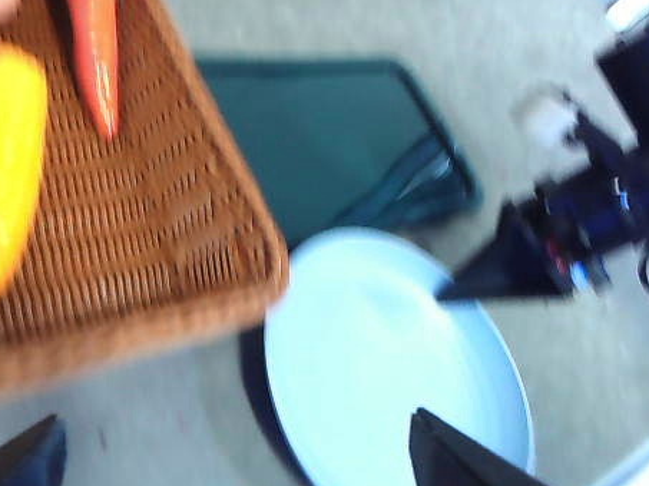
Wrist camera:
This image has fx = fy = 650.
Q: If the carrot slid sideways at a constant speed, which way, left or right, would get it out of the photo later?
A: Right.
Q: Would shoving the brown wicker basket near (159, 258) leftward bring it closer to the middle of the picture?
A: No.
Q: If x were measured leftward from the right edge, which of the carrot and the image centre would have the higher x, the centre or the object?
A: The object.
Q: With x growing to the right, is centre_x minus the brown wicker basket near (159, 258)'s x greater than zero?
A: Yes.
